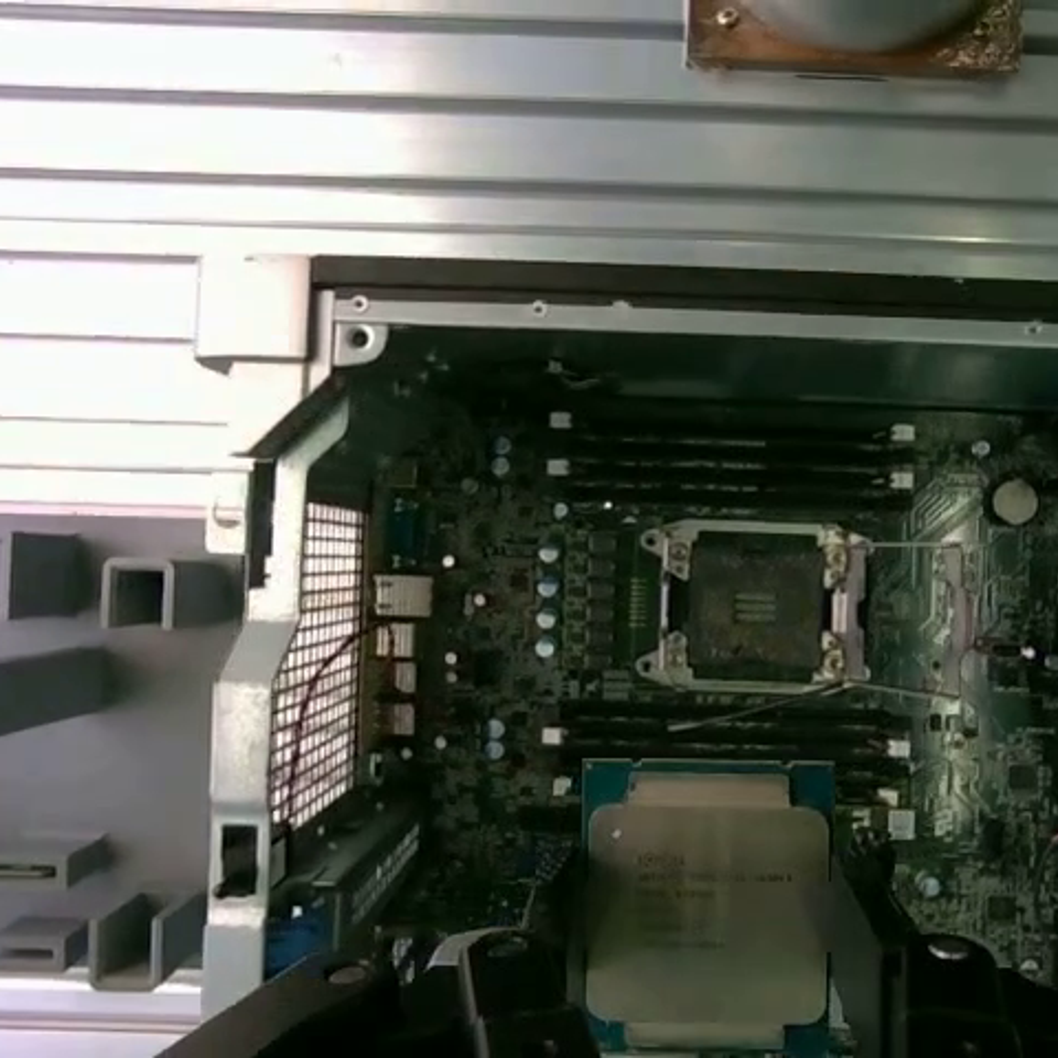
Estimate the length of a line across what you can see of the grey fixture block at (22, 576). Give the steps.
Real span ≈ 3.7 cm
Edges: (22, 532), (22, 618)
Span in pixels = 618 − 532 = 86 px
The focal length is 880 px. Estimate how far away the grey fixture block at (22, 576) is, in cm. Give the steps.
Distance from the camera = focal length × real span / span in pixels = 880 × 3.7 / 86 = 37.9 cm
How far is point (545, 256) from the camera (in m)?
0.413
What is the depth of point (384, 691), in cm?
37.2
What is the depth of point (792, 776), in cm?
16.4
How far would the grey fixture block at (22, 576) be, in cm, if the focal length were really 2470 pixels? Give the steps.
Distance from the camera = focal length × real span / span in pixels = 2470 × 3.7 / 86 = 106.3 cm
